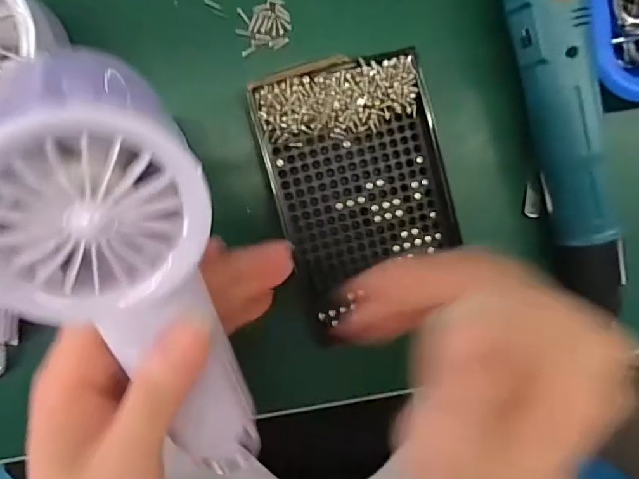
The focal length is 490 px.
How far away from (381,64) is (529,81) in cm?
7.7

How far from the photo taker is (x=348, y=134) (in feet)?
0.824

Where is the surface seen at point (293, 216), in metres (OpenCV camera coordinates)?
(-0.013, -0.012, 0.251)

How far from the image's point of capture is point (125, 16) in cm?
24.4

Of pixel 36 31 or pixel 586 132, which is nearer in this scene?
pixel 36 31

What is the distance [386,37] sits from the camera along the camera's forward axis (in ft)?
0.916

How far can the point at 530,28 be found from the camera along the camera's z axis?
24.4 cm

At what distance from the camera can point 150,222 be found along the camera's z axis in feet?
0.452

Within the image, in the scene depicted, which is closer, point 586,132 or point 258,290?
point 258,290

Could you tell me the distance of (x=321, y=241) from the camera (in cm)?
25.6

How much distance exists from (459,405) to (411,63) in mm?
169

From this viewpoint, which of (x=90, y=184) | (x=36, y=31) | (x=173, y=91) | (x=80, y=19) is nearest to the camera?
(x=90, y=184)

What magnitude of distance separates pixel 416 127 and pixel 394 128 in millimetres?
12

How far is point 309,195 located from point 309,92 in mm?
50

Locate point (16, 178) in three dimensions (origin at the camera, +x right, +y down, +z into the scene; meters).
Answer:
(-0.072, -0.015, 0.112)

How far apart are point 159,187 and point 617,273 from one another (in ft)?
0.818

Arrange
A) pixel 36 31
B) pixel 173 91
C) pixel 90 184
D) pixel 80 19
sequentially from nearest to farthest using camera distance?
pixel 90 184 → pixel 36 31 → pixel 80 19 → pixel 173 91

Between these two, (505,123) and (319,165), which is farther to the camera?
(505,123)

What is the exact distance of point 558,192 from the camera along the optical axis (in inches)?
10.57

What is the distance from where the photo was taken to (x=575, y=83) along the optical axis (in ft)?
0.807

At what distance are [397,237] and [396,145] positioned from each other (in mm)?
48

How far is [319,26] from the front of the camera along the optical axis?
0.897 ft

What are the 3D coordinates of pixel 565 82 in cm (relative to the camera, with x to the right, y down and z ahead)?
(11.8, -7.6, 24.6)
